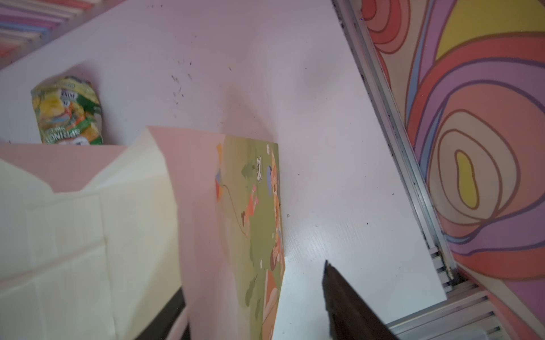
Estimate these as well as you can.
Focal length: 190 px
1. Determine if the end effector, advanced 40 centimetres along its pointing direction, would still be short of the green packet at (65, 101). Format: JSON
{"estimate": false}
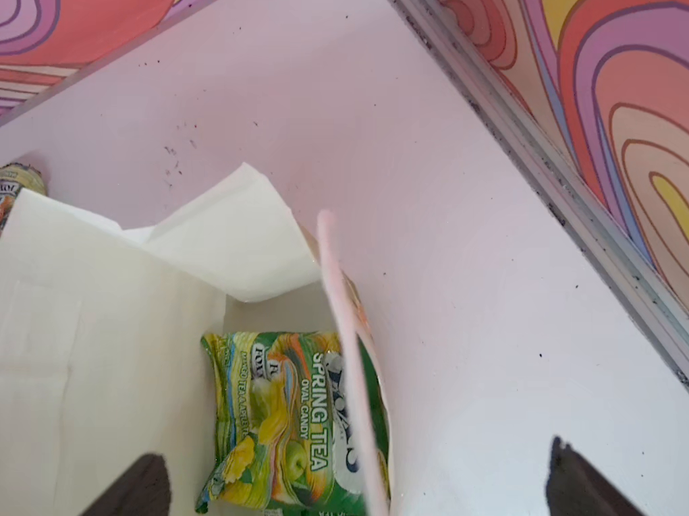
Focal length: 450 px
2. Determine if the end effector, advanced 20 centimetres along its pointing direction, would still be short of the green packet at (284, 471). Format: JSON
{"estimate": false}
